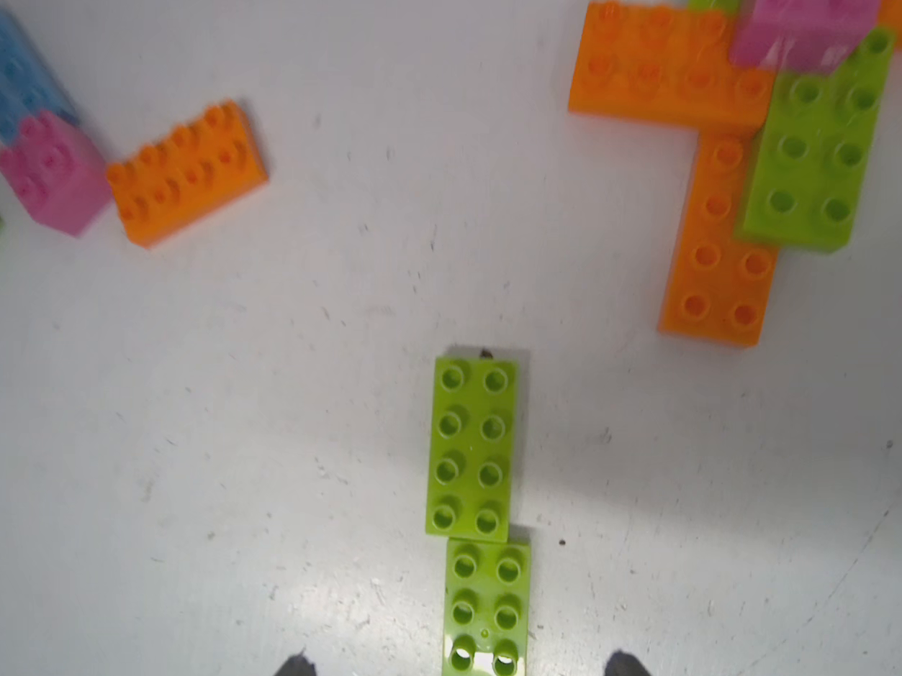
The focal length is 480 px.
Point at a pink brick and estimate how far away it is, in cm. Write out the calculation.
Position in the image: (49, 163)
Edge pixels: (18, 136), (97, 214)
Size in the image = √((97 − 18)² + (214 − 136)²) = 111 px
Physical size ≈ 4.5 cm
Distance from the camera = focal length × physical size ÷ size in the image = 480 × 4.5 ÷ 111 = 19.5 cm
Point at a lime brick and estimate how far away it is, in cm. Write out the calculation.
Position in the image: (486, 568)
Edge pixels: (444, 632), (527, 635)
Size in the image = √((527 − 444)² + (635 − 632)²) = 83 px
Physical size ≈ 3.0 cm
Distance from the camera = focal length × physical size ÷ size in the image = 480 × 3.0 ÷ 83 = 17.3 cm
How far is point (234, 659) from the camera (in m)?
0.201
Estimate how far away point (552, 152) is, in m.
0.176
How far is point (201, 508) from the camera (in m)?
0.201
